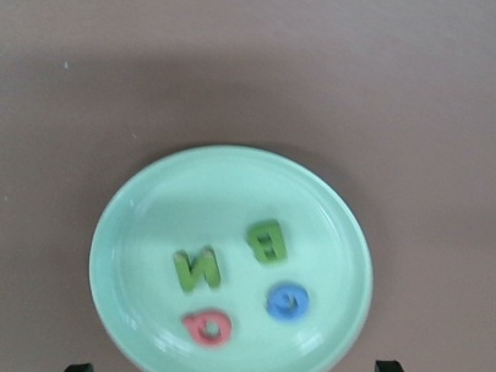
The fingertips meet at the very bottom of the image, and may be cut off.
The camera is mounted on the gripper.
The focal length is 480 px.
> How far should you strafe to line up with the pale green round plate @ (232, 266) in centimeters?
left by 1.3 cm
> Estimate depth: the pale green round plate. Report lengths in centimeters.
35.3 cm
